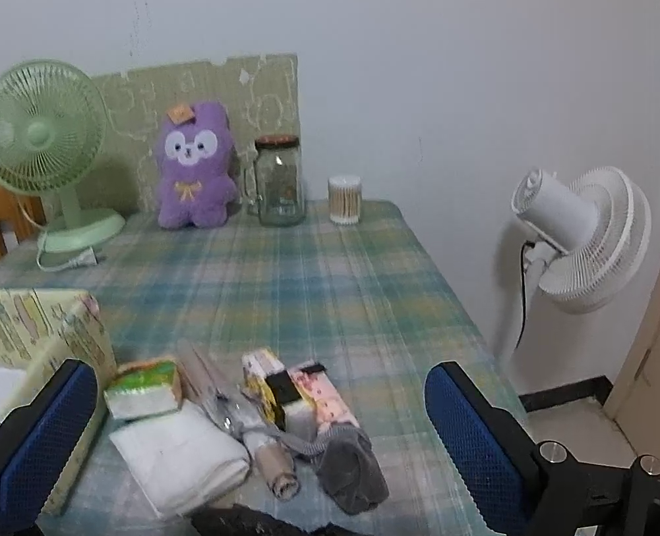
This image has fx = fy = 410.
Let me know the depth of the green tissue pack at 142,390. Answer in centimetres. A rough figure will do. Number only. 26
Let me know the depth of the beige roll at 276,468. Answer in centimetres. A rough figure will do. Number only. 23
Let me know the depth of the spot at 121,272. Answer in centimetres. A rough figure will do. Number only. 51
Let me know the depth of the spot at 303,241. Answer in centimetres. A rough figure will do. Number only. 59
